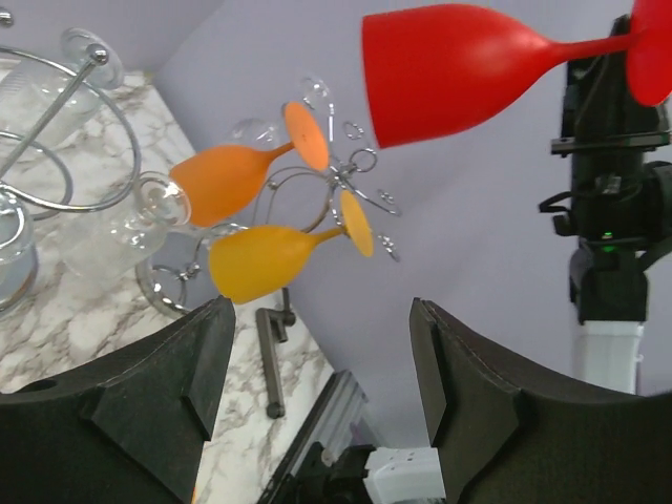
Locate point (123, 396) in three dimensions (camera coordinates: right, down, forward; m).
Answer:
(-0.040, 0.026, 0.075)

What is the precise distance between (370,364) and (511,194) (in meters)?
0.456

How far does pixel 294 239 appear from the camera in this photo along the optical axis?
0.439 meters

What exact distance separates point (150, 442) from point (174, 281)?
57.0cm

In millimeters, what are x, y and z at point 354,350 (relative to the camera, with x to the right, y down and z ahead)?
(32, 202, 895)

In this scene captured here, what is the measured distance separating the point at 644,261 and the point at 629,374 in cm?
11.7

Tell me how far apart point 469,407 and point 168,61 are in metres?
0.930

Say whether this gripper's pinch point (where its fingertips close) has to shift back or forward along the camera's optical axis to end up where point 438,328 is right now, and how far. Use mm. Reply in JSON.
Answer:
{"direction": "back", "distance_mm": 35}

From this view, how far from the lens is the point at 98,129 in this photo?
644mm

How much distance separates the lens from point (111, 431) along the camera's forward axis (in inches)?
2.79

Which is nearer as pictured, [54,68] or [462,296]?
[54,68]

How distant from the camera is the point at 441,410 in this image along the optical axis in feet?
0.360

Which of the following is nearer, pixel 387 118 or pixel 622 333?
pixel 387 118

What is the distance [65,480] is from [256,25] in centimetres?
82.7

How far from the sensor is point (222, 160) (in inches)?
17.32

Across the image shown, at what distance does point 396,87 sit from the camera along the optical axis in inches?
9.47

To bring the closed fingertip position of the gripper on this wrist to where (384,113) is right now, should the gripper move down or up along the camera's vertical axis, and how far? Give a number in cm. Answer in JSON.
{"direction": "up", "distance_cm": 10.6}

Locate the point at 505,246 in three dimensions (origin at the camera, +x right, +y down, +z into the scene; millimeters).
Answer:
(289, -19, 714)

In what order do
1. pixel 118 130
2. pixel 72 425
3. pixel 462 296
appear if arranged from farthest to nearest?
pixel 462 296
pixel 118 130
pixel 72 425

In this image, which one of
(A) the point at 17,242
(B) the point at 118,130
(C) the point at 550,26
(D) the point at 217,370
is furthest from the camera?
(B) the point at 118,130

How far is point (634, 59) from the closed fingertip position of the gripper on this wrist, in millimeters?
251

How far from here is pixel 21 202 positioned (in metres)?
0.264

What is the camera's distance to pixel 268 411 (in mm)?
682

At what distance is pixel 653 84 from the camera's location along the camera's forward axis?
24.1cm

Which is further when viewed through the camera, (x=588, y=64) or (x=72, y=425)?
(x=588, y=64)

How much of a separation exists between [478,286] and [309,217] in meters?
0.350

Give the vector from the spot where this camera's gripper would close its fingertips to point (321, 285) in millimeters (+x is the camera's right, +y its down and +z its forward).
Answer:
(-31, 40, 717)
